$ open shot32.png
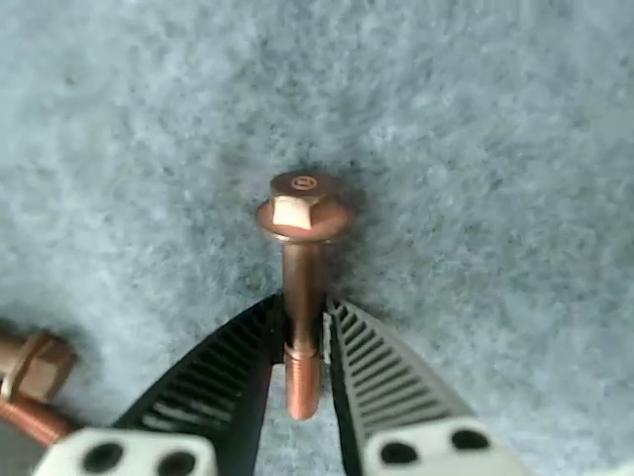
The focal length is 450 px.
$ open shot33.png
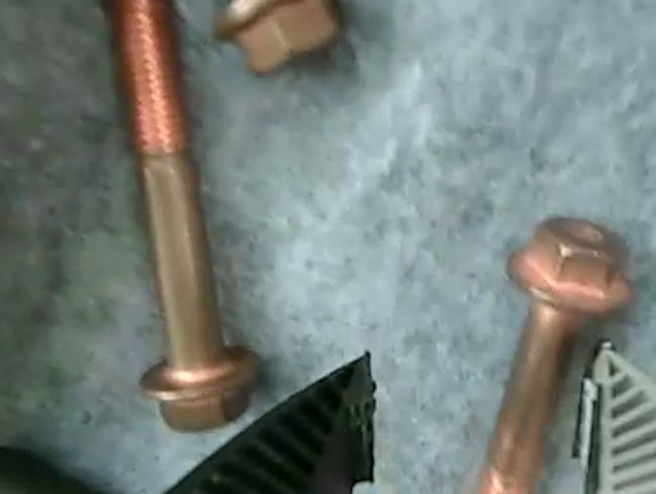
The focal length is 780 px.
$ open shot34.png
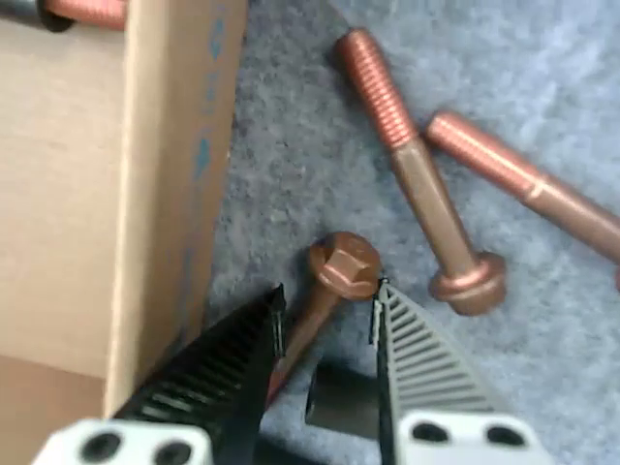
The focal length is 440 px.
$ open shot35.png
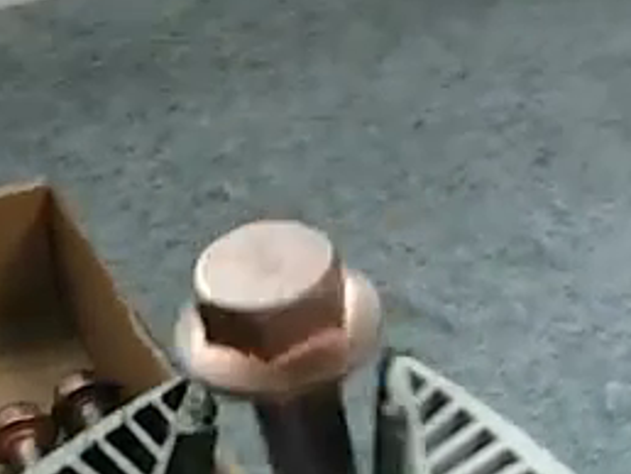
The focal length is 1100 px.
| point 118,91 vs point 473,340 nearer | point 473,340 |
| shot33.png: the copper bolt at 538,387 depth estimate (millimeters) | 133 |
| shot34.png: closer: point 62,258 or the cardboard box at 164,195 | cardboard box at 164,195 |
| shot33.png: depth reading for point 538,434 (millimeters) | 137 |
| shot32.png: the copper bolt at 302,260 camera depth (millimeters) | 102 |
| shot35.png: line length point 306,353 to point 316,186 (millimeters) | 307 |
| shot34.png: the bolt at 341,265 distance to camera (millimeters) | 116 |
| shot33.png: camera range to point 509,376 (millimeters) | 139 |
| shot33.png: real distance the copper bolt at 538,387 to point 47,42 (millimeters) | 101 |
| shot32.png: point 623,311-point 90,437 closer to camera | point 90,437 |
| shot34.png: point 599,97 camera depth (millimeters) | 103 |
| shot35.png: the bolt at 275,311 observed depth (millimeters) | 105 |
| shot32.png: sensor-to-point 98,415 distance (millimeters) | 134 |
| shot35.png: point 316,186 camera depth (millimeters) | 414 |
